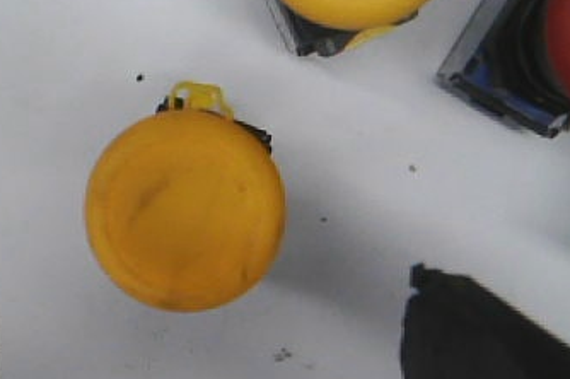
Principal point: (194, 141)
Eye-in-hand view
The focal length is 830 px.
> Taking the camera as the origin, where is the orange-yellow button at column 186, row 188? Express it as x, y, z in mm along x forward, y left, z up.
[156, 1, -9]
